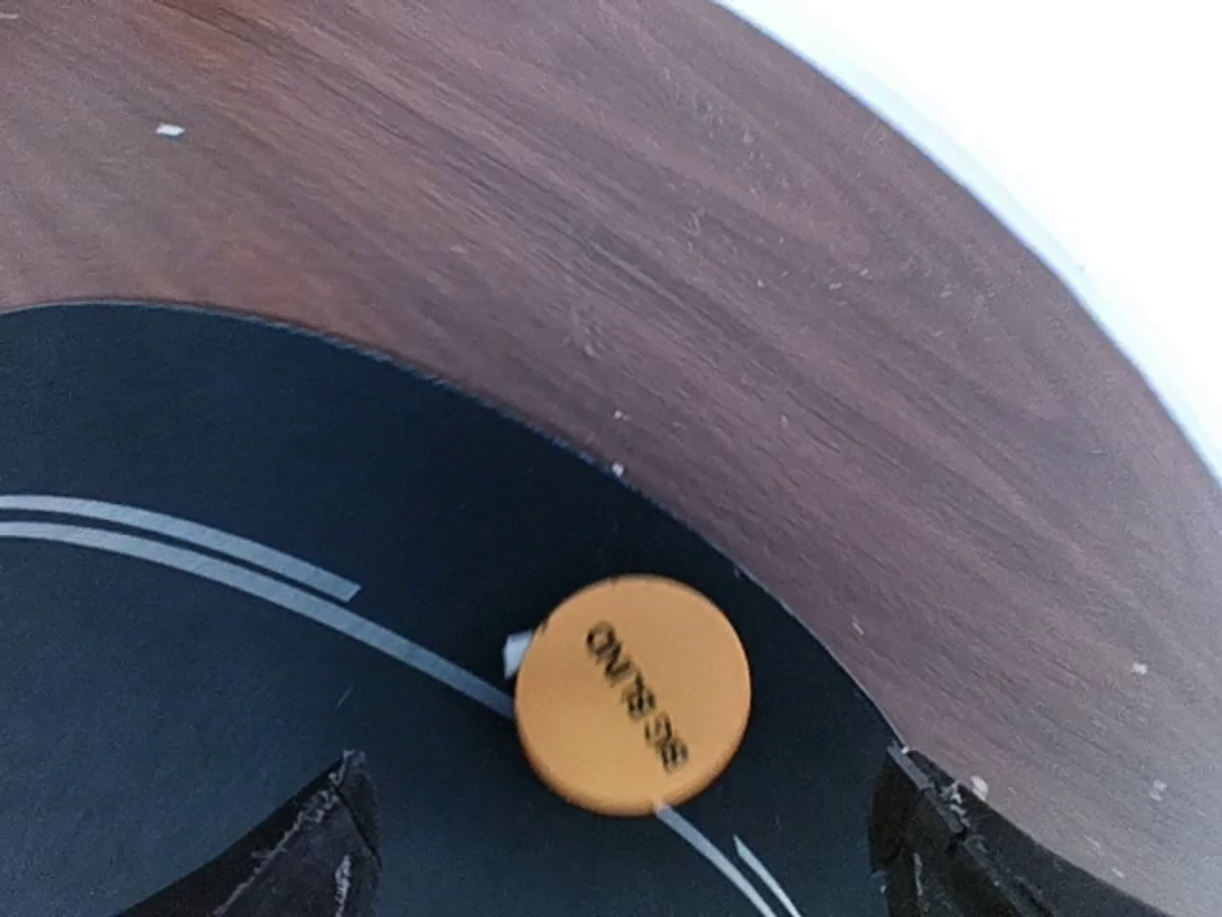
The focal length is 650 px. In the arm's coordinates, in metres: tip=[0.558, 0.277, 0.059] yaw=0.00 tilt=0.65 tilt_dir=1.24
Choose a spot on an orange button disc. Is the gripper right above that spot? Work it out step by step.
Orange button disc: pixel (632, 694)
Where the gripper would land: (593, 753)
Gap right in the image ≈ 0.008 m
Gap up in the image ≈ 0.013 m
Image right, in the arm's axes = (cos(yaw), sin(yaw)) = (cos(0.00), sin(0.00)) = (1.000, 0.000)
Image up, in the arm's axes = (-sin(yaw), cos(yaw)) = (0.000, 1.000)
Move = gap right * image right + gap up * image up = 0.008 * (1.000, 0.000) + 0.013 * (0.000, 1.000) = (0.008, 0.013) m
New position = tip + move = (0.558, 0.277) + (0.008, 0.013) = (0.566, 0.290) m
Distance to move = sqrt(0.008^2 + 0.013^2) = 0.015 m
Lined up (within 0.02 m)? 0.015 < 0.02, so yes
